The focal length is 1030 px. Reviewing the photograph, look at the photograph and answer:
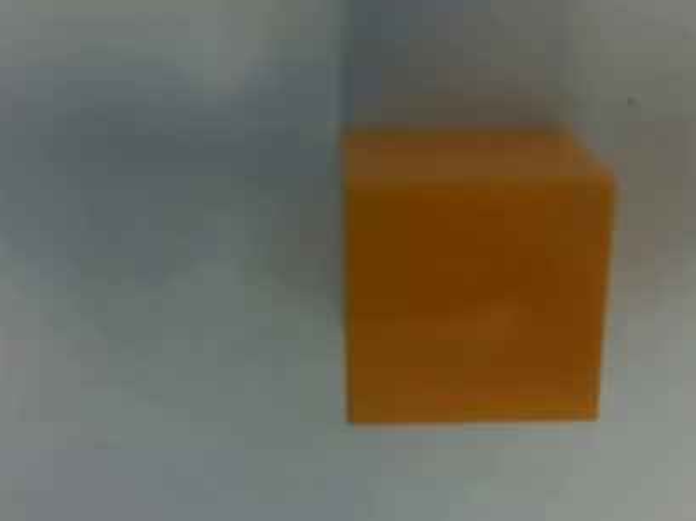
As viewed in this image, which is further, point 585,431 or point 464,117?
point 585,431

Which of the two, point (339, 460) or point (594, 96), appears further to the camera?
point (339, 460)

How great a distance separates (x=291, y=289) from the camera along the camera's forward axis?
216mm

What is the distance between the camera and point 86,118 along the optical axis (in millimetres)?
203

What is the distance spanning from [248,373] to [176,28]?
0.07 metres

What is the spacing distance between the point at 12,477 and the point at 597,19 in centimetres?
15.6

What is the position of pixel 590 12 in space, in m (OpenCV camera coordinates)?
(0.045, -0.046, 0.197)

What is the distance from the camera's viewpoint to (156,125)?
0.669ft

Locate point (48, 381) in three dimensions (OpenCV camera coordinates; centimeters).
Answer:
(-6.4, 2.6, 22.2)

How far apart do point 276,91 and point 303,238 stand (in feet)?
0.10

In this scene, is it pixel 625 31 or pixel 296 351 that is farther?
pixel 296 351

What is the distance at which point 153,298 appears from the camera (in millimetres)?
216

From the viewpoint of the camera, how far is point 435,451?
0.23 m

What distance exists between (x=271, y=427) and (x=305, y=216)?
1.93 inches

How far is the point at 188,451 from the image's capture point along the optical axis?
22.8 cm

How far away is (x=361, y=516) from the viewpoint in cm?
23.3

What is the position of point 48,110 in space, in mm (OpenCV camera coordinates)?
(-57, -29, 203)

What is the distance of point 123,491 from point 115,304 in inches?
1.77

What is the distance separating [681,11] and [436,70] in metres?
0.05

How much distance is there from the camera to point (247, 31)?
19.8 cm

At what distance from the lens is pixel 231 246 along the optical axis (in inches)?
8.36
